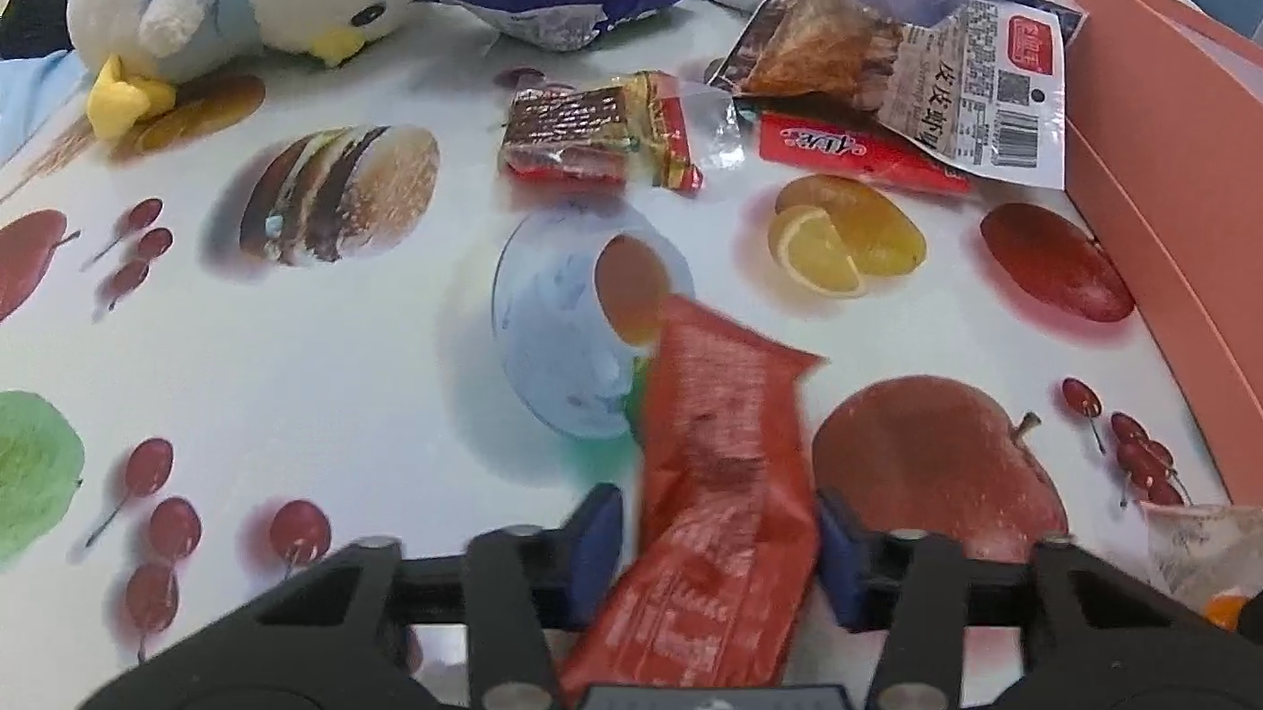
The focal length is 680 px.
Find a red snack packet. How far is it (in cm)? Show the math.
Location: (718, 483)
Edge pixels: (639, 502), (818, 551)
Apparent size = sqrt((818 - 639)^2 + (551 - 502)^2) = 186 px
Actual size ≈ 3.9 cm
Depth = focal length * actual size / apparent size = 680 * 3.9 / 186 = 14.3 cm
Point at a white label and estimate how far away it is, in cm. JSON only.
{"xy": [907, 62], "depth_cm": 29.5}
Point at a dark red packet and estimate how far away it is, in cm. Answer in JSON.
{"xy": [593, 138], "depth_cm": 26.0}
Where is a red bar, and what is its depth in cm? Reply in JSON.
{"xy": [853, 151], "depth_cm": 30.4}
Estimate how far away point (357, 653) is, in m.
0.060
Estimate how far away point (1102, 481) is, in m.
0.203
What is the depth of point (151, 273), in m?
0.188
